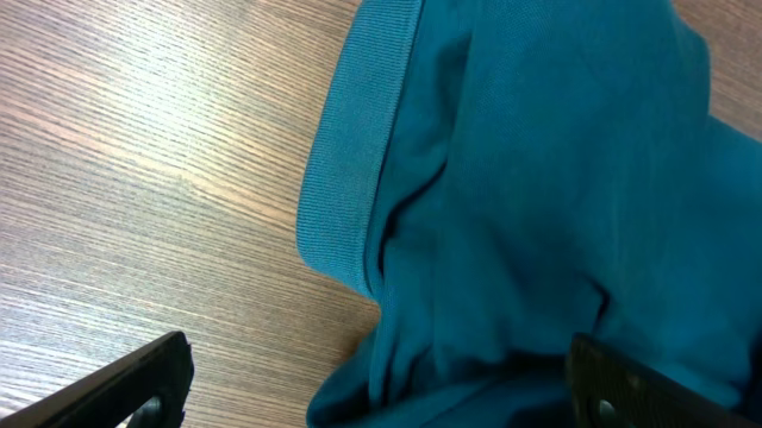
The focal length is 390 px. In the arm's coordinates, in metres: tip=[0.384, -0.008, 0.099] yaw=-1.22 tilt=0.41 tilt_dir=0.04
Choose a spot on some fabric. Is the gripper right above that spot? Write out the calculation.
Fabric: pixel (530, 202)
Where the gripper would land: (356, 278)
Error right in the image ≈ 0.076 m
Error up in the image ≈ 0.035 m
Image right, in the arm's axes = (cos(yaw), sin(yaw)) = (cos(-1.22), sin(-1.22)) = (0.344, -0.939)
Image up, in the arm's axes = (-sin(yaw), cos(yaw)) = (0.939, 0.344)
Move = error right × image right + error up × image up = 0.076 × (0.344, -0.939) + 0.035 × (0.939, 0.344) = (0.059, -0.059) m
Target = tip + move = (0.384, -0.008) + (0.059, -0.059) = (0.443, -0.067) m
Distance to move = √(0.059² + (-0.059)²) = 0.083 m
Lined up (within 0.02 m)? 0.083 ≥ 0.02, so no
